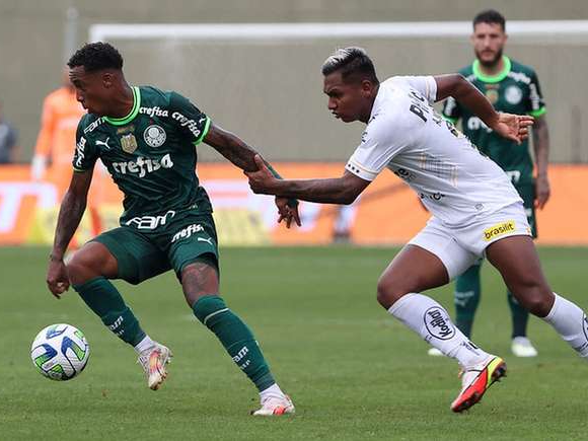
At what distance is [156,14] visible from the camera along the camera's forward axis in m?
65.2

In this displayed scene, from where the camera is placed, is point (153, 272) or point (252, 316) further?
point (252, 316)

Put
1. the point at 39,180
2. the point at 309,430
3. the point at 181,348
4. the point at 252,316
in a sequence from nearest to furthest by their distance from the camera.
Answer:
1. the point at 309,430
2. the point at 181,348
3. the point at 252,316
4. the point at 39,180

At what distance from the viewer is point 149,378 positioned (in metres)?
17.7

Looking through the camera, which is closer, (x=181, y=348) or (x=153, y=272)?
(x=153, y=272)

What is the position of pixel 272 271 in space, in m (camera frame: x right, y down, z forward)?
(-0.28, 0.65, 39.13)

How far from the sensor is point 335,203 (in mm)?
16843

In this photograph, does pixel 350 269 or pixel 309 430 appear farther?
pixel 350 269

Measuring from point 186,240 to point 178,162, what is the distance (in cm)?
53

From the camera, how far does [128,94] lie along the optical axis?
17617 mm

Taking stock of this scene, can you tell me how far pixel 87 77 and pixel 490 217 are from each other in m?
2.43

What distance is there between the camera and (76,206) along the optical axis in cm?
1826

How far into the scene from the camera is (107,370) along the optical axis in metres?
21.7

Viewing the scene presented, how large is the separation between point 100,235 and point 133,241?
292 mm

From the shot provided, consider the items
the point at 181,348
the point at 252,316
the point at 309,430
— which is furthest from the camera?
the point at 252,316

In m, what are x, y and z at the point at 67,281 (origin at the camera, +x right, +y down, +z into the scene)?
(-1.32, 0.36, 17.76)

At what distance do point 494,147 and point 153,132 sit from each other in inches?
276

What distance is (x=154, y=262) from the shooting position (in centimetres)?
1807

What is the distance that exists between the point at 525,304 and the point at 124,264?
7.95 ft

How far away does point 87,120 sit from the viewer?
17931 millimetres

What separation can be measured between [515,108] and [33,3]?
1690 inches

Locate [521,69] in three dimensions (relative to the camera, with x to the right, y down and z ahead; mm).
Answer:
(1815, -1205, 24222)

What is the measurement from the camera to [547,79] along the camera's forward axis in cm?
5662
